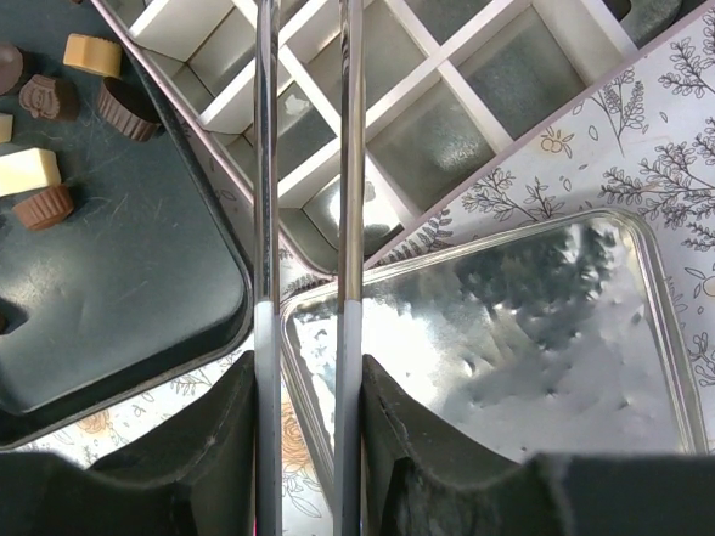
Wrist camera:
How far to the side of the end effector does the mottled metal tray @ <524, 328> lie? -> 0.103 metres to the right
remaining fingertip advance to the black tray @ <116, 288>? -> 0.122 metres
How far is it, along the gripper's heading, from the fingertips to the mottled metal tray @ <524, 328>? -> 0.070 metres
